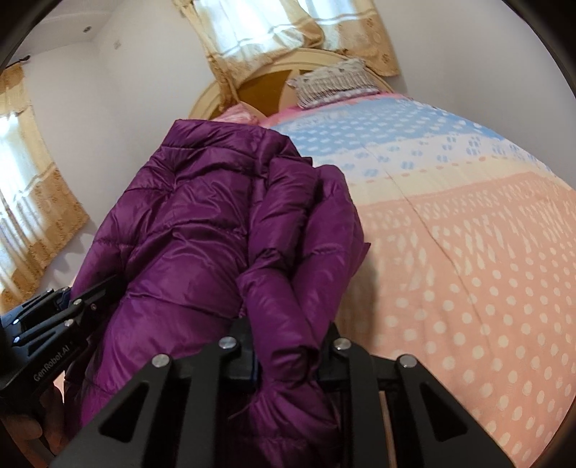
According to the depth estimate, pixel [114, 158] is 143.2 cm from the camera.
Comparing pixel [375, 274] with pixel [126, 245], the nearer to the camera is pixel [126, 245].
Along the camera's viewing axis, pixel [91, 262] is 13.0 cm out.
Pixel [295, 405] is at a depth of 6.5 cm.
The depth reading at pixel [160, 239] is 13.0 cm.
